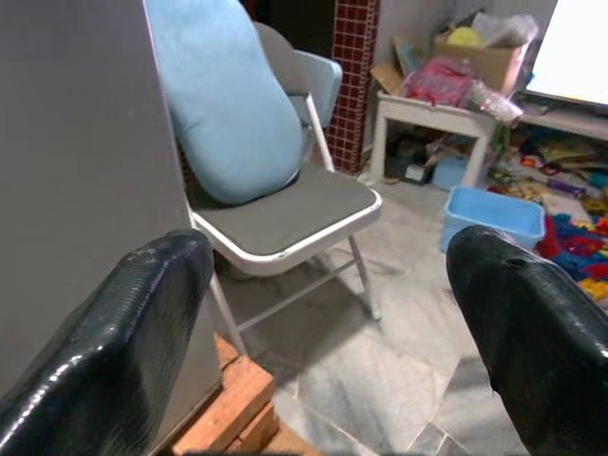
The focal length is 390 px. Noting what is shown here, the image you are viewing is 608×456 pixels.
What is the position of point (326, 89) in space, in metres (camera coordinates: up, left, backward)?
(0.375, -0.052, -1.050)

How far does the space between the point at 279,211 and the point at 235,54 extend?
34.3 cm

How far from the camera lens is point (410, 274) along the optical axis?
4.266 feet

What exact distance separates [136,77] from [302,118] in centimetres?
68.2

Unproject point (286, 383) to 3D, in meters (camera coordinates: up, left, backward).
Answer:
(-0.388, 0.052, -0.955)

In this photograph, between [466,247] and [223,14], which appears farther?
[223,14]

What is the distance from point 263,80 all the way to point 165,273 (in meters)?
0.853

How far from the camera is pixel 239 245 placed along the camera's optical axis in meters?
0.752

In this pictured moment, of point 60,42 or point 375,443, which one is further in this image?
point 375,443

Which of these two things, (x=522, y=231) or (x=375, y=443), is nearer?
(x=375, y=443)

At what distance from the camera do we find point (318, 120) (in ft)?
3.508

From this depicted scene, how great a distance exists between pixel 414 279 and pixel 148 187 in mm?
1014

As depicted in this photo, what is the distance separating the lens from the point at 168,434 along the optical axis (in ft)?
2.088

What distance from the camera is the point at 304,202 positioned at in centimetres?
87.6

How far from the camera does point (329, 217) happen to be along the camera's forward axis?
834 mm

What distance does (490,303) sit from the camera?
80mm

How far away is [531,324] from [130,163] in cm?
42.7

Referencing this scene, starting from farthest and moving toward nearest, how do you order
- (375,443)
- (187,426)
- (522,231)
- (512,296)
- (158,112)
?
(522,231) > (375,443) > (187,426) > (158,112) > (512,296)

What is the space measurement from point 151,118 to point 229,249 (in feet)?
1.200

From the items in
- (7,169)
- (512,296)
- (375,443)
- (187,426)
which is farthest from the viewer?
(375,443)

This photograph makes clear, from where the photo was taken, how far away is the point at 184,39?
74.9cm

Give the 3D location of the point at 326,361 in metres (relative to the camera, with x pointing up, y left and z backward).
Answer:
(-0.352, -0.050, -1.008)

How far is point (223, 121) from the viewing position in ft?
2.618
